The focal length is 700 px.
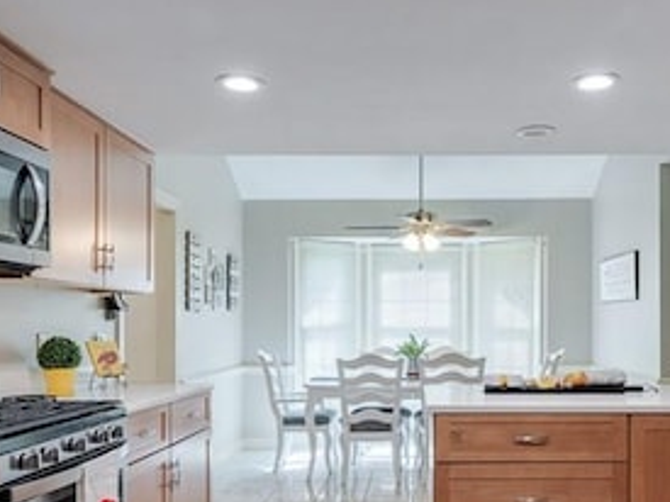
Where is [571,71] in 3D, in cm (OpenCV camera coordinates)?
(87, -64, 254)

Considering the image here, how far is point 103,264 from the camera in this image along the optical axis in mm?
3136

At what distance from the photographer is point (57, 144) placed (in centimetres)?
284

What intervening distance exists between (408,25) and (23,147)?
131cm

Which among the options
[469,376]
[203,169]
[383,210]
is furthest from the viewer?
[383,210]

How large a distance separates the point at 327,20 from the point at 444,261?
17.2 feet

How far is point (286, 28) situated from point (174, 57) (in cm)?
48

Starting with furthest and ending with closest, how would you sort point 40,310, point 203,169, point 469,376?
point 203,169 > point 469,376 > point 40,310

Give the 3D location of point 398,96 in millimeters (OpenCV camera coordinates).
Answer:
(269, -612, 2883)

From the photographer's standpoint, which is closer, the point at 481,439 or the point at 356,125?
the point at 481,439

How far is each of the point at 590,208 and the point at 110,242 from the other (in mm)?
5120

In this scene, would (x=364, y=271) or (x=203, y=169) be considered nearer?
(x=203, y=169)

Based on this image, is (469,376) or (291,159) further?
(291,159)

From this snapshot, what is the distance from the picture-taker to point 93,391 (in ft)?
10.7

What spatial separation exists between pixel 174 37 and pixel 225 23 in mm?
219

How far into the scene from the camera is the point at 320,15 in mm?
2176

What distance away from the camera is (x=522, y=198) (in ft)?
23.1

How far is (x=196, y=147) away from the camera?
3.81m

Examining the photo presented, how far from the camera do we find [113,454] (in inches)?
94.7

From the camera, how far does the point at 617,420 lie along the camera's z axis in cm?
259

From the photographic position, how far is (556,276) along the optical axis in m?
6.92

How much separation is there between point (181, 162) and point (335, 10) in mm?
3557

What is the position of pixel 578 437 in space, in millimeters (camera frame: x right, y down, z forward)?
(951, 725, 2598)
